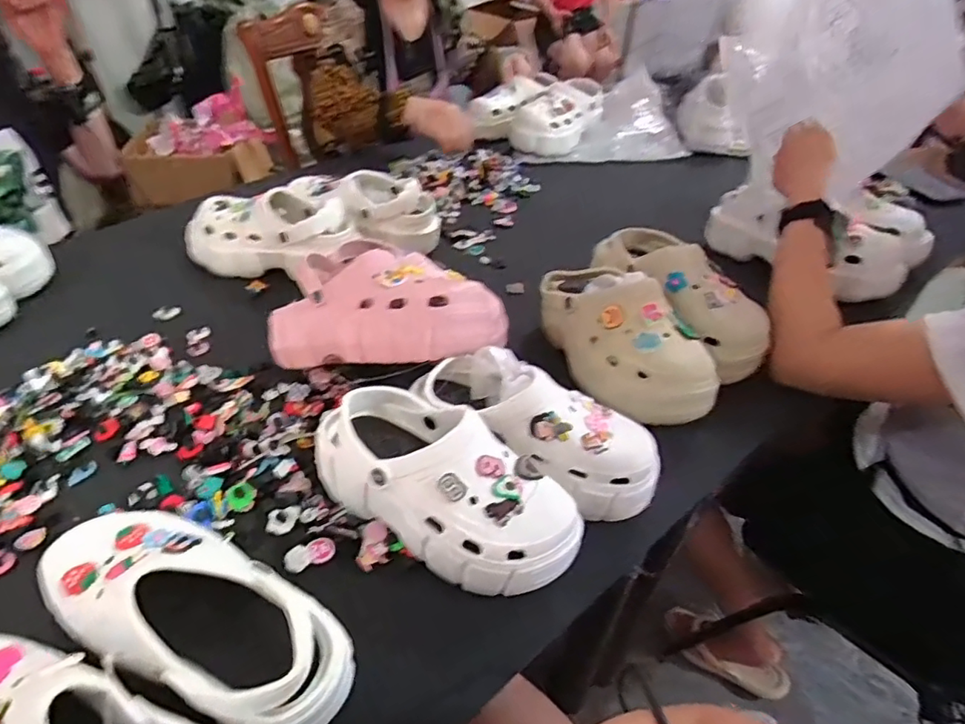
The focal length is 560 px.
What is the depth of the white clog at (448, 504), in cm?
50.1
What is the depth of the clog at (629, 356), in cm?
64.6
